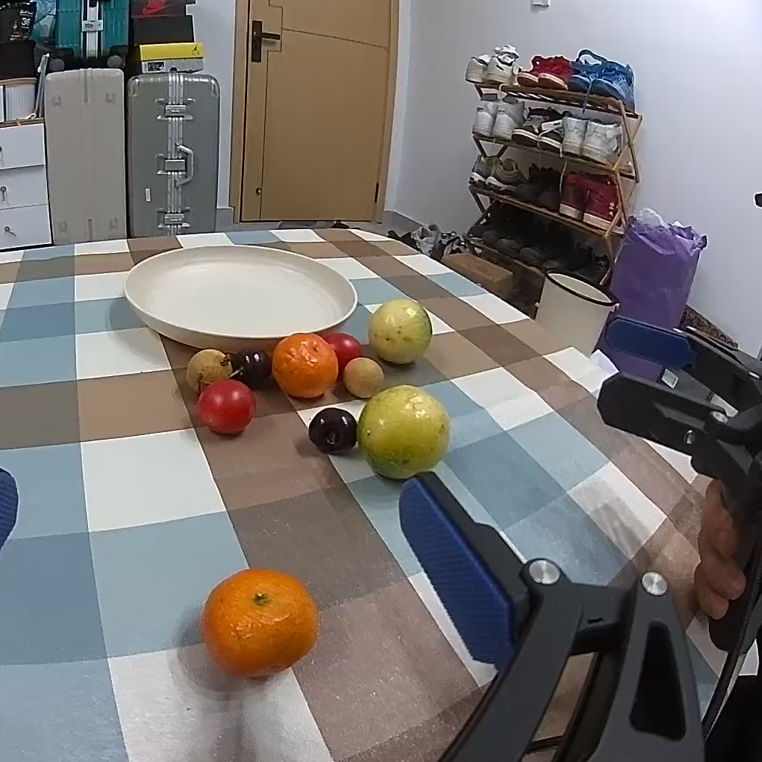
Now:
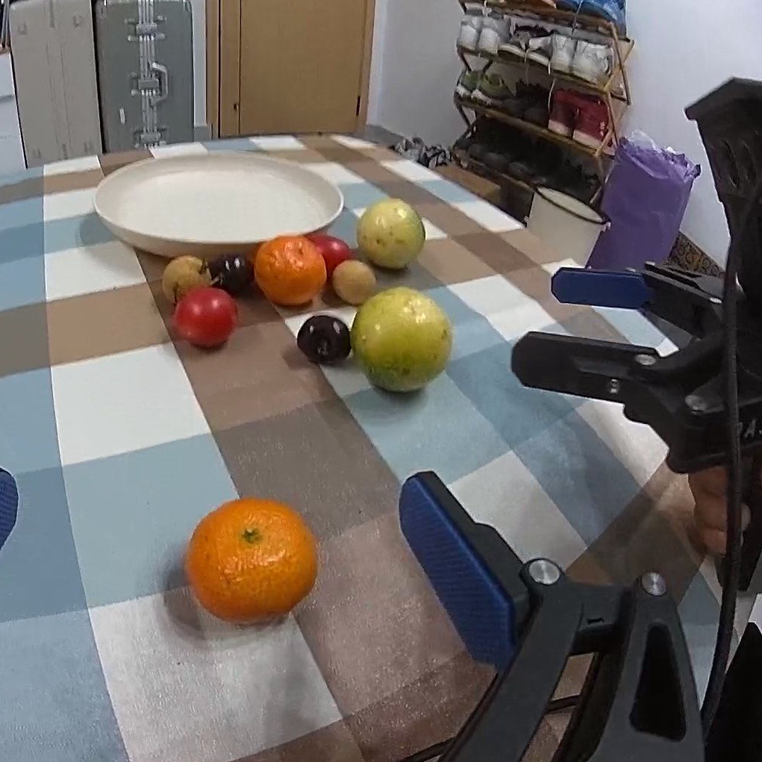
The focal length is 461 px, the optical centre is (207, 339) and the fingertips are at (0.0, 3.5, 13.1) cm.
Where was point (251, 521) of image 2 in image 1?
[261, 587]
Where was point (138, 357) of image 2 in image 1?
[161, 439]
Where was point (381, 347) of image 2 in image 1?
[384, 441]
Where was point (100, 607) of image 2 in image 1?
[119, 657]
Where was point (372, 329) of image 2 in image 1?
[376, 424]
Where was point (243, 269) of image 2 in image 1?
[262, 364]
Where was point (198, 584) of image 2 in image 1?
[211, 640]
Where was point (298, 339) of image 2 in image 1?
[310, 431]
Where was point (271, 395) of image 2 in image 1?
[283, 481]
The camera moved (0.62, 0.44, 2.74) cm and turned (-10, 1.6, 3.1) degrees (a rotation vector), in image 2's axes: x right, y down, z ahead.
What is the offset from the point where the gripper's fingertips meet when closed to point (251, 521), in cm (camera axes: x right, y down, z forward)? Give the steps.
In image 1: (261, 587)
Lens distortion: too large to triangulate
Depth ≈ 15.0 cm
Right of the camera ≈ 1.5 cm
Down from the camera ≈ 6.3 cm
From the fingertips = (right, down, depth) − fingertips = (1.5, 6.3, 15.0) − (0.0, 3.5, 13.1) = (1.5, 2.8, 1.9) cm
Is that point where the fingertips would close? no
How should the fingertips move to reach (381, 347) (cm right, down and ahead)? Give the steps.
In image 1: (384, 441)
Lens distortion: too large to triangulate
Depth ≈ 23.2 cm
Right of the camera ≈ 9.2 cm
Down from the camera ≈ 0.4 cm
From the fingertips = (right, down, depth) − fingertips = (9.2, 0.4, 23.2) − (0.0, 3.5, 13.1) = (9.2, -3.1, 10.1) cm
Is that point where the fingertips would close? no
